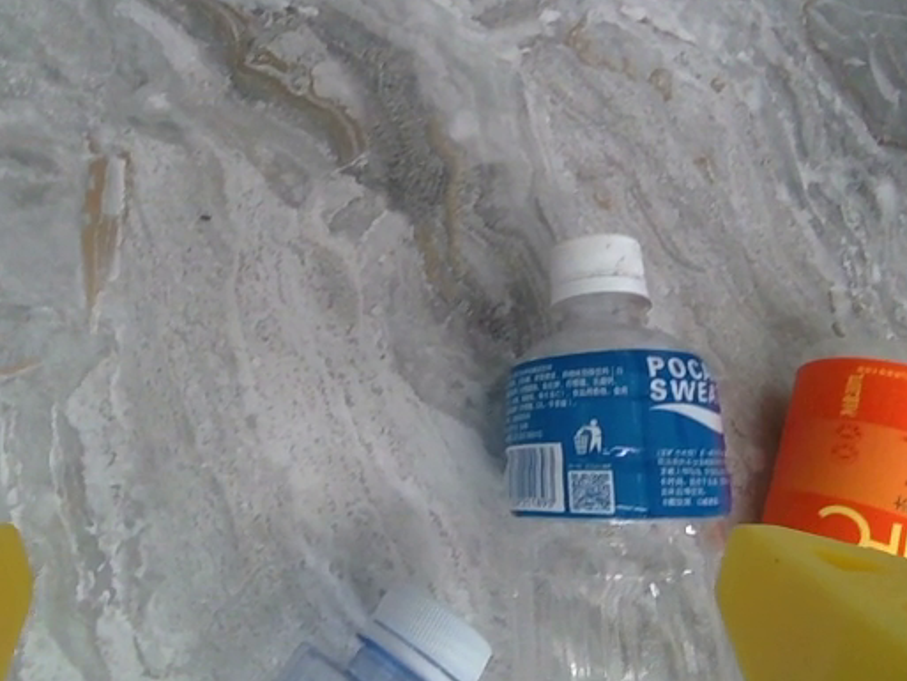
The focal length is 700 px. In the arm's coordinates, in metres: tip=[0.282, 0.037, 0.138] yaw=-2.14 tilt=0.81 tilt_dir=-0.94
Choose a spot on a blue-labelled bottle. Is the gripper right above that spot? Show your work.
Blue-labelled bottle: at (619, 487)
Spot straight below the gripper: (223, 537)
Offset right in the picture ≈ 0.098 m
Offset up in the picture ≈ 0.013 m
Picture right, in the arm's axes = (cos(yaw), sin(yaw)) = (cos(-2.14), sin(-2.14)) = (-0.539, -0.842)
Picture up, in the arm's axes = (-sin(yaw), cos(yaw)) = (0.842, -0.539)
Move = offset right · picture right + offset up · picture up = 0.098 · (-0.539, -0.842) + 0.013 · (0.842, -0.539) = (-0.042, -0.090) m
Target = tip + move = (0.282, 0.037) + (-0.042, -0.090) = (0.240, -0.053) m
Distance to move = √((-0.042)² + (-0.090)²) = 0.099 m
Lined up (within 0.02 m)? 0.099 ≥ 0.02, so no
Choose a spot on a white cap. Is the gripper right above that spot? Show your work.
White cap: at (414, 628)
Spot straight below the gripper: (223, 537)
Offset right in the picture ≈ 0.044 m
Offset up in the picture ≈ -0.022 m
Picture right, in the arm's axes = (cos(yaw), sin(yaw)) = (cos(-2.14), sin(-2.14)) = (-0.539, -0.842)
Picture up, in the arm's axes = (-sin(yaw), cos(yaw)) = (0.842, -0.539)
Move = offset right · picture right + offset up · picture up = 0.044 · (-0.539, -0.842) + (-0.022) · (0.842, -0.539) = (-0.042, -0.025) m
Target = tip + move = (0.282, 0.037) + (-0.042, -0.025) = (0.240, 0.012) m
Distance to move = √((-0.042)² + (-0.025)²) = 0.049 m
Lined up (within 0.02 m)? 0.049 ≥ 0.02, so no
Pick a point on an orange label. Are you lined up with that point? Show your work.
Orange label: at (846, 469)
Spot straight below the gripper: (223, 537)
Offset right in the picture ≈ 0.201 m
Offset up in the picture ≈ 0.020 m
Picture right, in the arm's axes = (cos(yaw), sin(yaw)) = (cos(-2.14), sin(-2.14)) = (-0.539, -0.842)
Picture up, in the arm's axes = (-sin(yaw), cos(yaw)) = (0.842, -0.539)
Move = offset right · picture right + offset up · picture up = 0.201 · (-0.539, -0.842) + 0.020 · (0.842, -0.539) = (-0.091, -0.180) m
Target = tip + move = (0.282, 0.037) + (-0.091, -0.180) = (0.191, -0.143) m
Distance to move = √((-0.091)² + (-0.180)²) = 0.202 m
Lined up (within 0.02 m)? 0.202 ≥ 0.02, so no
